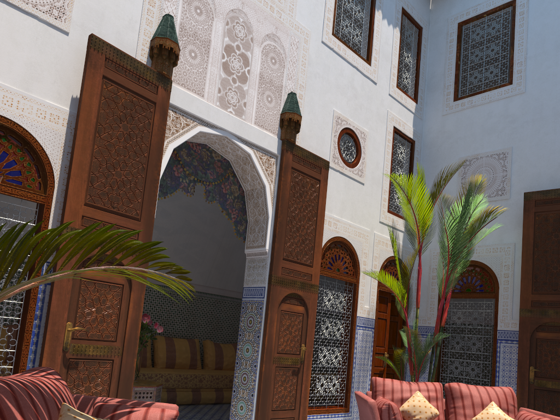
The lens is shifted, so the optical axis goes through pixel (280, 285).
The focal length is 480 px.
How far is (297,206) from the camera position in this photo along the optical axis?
4037 millimetres

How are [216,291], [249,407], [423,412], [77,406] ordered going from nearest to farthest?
[77,406], [423,412], [249,407], [216,291]

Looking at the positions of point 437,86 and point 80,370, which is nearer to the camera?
point 80,370

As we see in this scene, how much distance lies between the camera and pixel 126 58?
9.60ft

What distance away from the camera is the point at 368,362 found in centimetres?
483

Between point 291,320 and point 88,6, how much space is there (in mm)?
2574

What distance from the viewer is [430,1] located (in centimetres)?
587

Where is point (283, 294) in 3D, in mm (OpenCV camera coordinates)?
(29, 72, 3895)

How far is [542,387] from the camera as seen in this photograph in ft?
14.1

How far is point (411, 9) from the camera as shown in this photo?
5531 mm

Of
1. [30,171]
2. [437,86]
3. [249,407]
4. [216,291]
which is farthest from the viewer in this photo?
[216,291]

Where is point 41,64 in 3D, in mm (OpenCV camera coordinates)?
(-1329, -1235, 2672)

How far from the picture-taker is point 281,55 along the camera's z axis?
4.01 metres

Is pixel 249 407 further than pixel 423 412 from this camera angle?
Yes

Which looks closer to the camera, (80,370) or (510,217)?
(80,370)

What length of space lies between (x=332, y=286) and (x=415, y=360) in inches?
160

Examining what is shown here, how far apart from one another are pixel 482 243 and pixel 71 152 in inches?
158

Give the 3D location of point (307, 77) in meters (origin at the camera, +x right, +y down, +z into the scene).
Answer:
(0.24, -1.84, 4.24)

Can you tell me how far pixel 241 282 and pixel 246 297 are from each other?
107 inches

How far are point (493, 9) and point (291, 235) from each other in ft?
12.2

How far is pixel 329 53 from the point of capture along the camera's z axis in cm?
447

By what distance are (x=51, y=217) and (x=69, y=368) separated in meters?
0.85

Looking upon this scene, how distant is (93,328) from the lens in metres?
2.77
